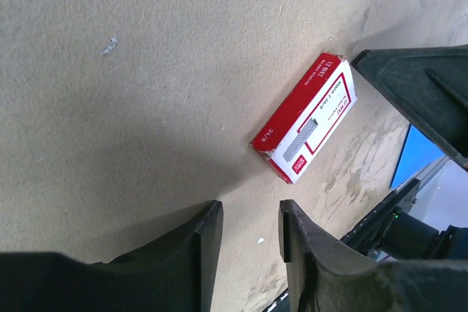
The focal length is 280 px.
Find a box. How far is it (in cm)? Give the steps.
Location: (290, 140)
Edges: (270, 165), (349, 65)
Size in pixels = sqrt((349 - 270)^2 + (165 - 65)^2) = 127 px
Actual size ≈ 7.1 cm
Distance from the camera = focal length * actual size / size in pixels = 280 * 7.1 / 127 = 15.7 cm
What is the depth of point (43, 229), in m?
0.095
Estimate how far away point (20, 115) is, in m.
0.078
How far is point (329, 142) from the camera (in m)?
0.210
